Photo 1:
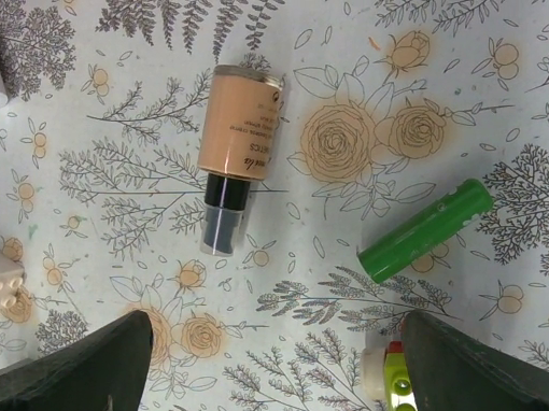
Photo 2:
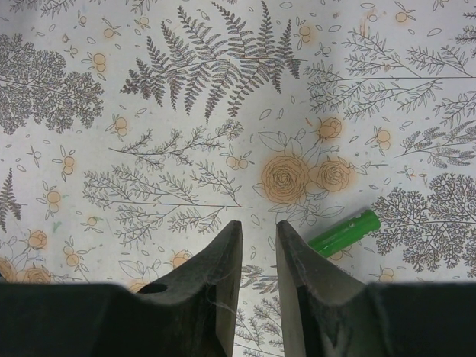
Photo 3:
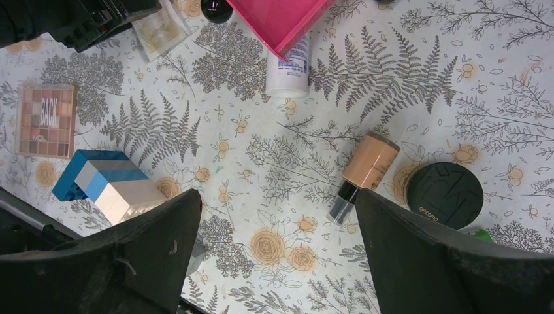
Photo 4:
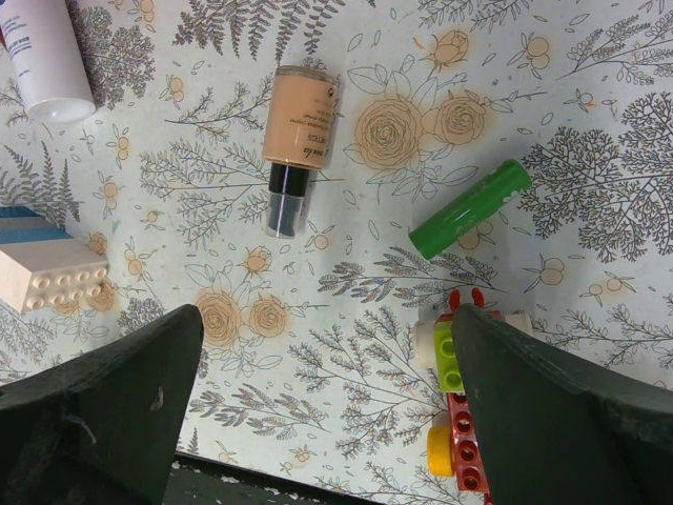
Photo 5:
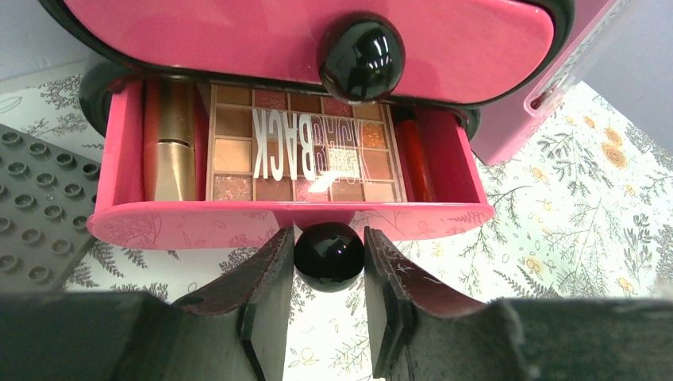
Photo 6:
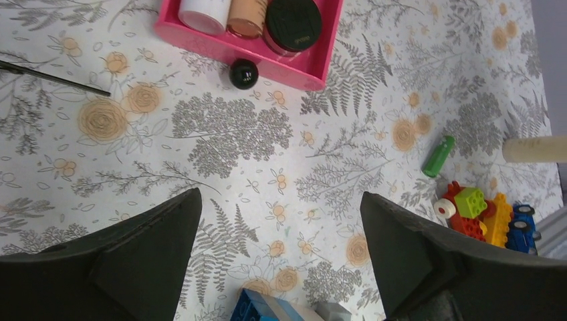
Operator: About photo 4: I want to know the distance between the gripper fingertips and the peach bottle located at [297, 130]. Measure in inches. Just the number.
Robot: 5.3
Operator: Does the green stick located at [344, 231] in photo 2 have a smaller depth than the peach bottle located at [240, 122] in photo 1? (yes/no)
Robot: no
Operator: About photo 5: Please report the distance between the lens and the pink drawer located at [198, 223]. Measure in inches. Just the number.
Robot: 5.2
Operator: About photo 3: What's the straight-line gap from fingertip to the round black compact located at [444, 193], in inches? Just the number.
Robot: 7.1
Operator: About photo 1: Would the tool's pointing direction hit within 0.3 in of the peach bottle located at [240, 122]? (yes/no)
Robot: no
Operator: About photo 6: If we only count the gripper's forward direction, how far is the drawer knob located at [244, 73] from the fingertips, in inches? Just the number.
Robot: 6.6
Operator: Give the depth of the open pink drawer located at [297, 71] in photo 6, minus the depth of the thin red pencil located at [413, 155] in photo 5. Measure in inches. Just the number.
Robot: 3.5
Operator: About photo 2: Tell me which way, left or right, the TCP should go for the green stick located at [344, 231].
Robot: right
